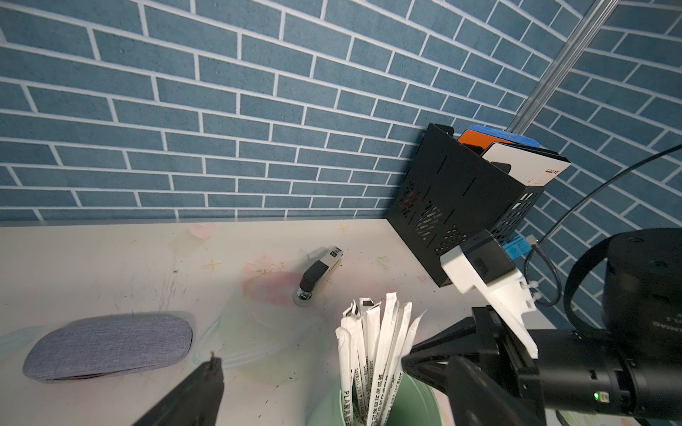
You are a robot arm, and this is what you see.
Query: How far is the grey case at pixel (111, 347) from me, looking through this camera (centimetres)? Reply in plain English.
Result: Maybe 29.5 centimetres.
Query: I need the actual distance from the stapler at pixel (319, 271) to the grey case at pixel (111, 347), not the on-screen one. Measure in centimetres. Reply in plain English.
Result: Around 29.3 centimetres.
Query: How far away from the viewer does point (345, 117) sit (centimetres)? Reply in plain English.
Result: It's 50.6 centimetres away.
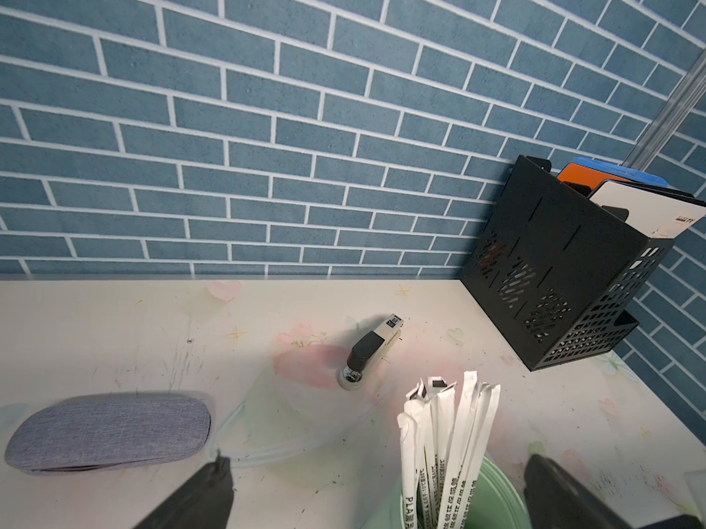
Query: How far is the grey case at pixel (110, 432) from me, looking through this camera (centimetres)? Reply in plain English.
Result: Maybe 31.8 centimetres.
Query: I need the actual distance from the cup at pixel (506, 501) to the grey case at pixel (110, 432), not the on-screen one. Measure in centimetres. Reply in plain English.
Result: Around 36.8 centimetres.
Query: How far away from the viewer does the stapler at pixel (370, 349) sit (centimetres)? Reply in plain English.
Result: It's 42.6 centimetres away.
